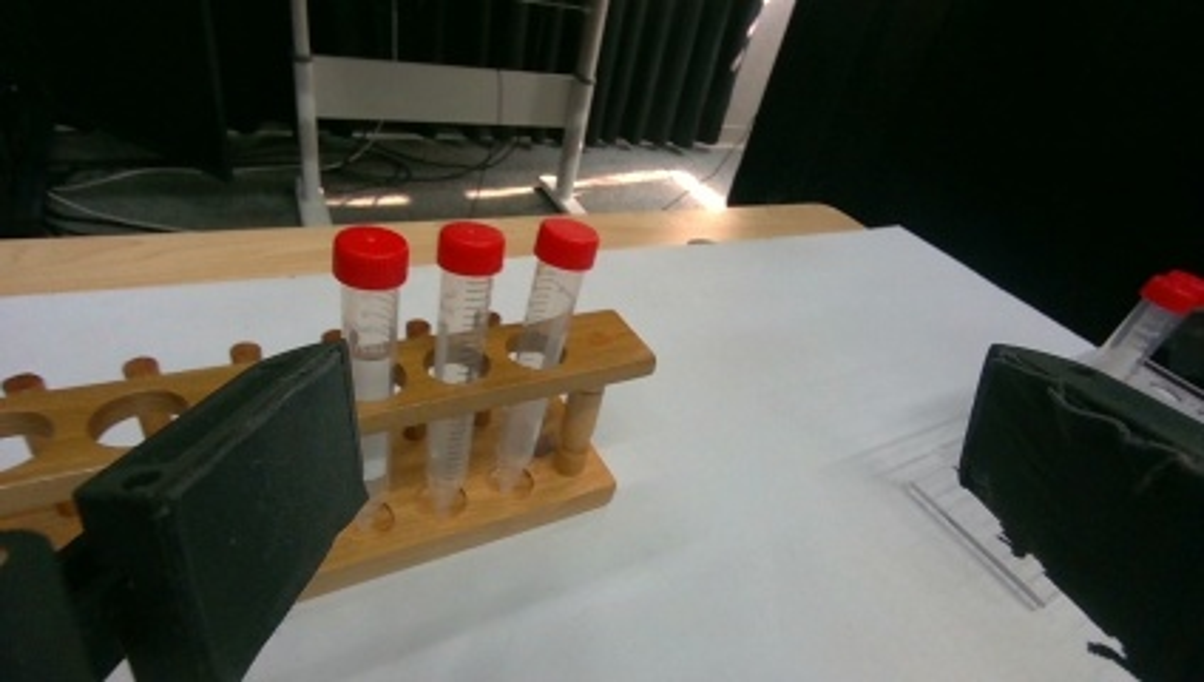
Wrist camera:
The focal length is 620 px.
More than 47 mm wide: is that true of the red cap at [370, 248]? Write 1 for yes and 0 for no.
0
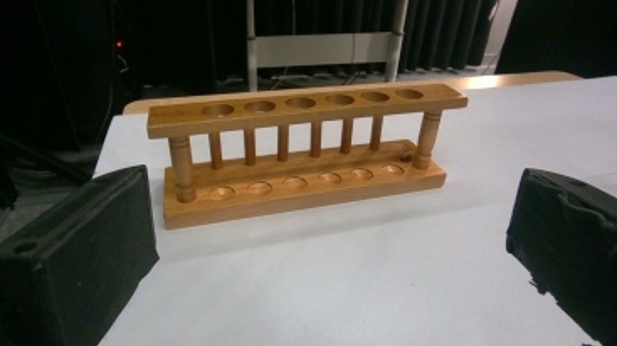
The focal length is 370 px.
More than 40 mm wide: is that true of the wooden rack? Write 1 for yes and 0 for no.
1
